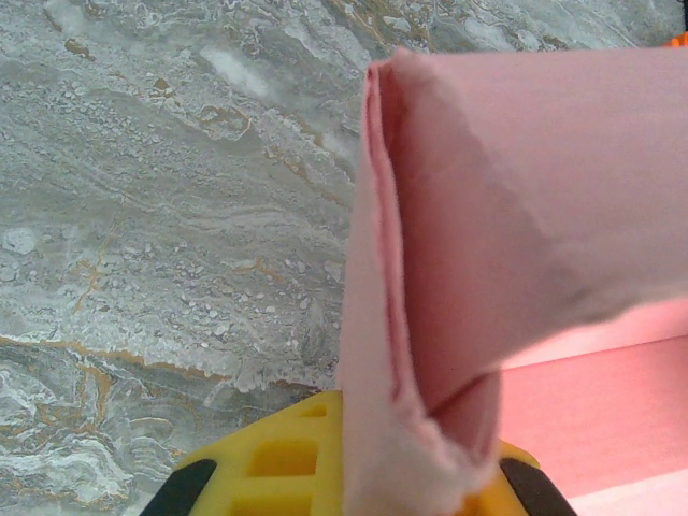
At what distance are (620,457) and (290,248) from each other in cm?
14.4

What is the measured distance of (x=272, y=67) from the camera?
0.667 feet

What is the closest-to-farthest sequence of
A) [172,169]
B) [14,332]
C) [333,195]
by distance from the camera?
[14,332]
[172,169]
[333,195]

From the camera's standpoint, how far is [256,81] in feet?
0.655

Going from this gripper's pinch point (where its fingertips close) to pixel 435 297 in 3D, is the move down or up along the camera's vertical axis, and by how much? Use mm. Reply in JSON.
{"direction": "up", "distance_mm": 29}

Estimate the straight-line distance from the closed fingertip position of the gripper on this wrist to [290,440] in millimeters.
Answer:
26

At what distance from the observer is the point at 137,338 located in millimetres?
169

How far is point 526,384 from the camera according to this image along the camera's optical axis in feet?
0.427

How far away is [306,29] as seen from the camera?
0.212 m

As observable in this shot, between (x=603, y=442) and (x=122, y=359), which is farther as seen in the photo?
(x=122, y=359)

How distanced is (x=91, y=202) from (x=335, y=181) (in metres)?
0.106

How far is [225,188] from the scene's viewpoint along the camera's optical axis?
189 millimetres

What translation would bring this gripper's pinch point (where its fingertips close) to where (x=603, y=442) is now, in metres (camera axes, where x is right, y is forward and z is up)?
(0.074, 0.031, -0.019)

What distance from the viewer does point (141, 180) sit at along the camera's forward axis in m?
0.177

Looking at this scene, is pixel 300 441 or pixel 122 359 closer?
pixel 300 441

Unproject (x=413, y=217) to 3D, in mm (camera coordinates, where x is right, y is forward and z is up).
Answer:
(11, 74, 7)

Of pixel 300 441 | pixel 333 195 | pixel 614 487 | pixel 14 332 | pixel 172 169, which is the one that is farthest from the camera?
pixel 333 195

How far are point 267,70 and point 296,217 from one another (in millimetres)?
73

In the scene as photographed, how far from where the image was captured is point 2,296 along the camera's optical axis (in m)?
0.155

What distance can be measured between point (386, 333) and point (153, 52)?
187 mm

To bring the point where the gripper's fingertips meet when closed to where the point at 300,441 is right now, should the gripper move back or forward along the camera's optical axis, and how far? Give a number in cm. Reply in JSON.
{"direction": "back", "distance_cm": 2.3}

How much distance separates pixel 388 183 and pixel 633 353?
0.122 metres

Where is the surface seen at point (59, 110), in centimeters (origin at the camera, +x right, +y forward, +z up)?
(-11.7, 16.9, 6.0)

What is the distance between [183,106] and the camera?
186 mm

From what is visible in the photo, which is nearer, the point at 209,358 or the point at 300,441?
the point at 300,441

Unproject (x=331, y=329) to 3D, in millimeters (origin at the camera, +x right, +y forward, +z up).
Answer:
(-8, 198, -33)

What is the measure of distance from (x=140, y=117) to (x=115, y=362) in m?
0.103
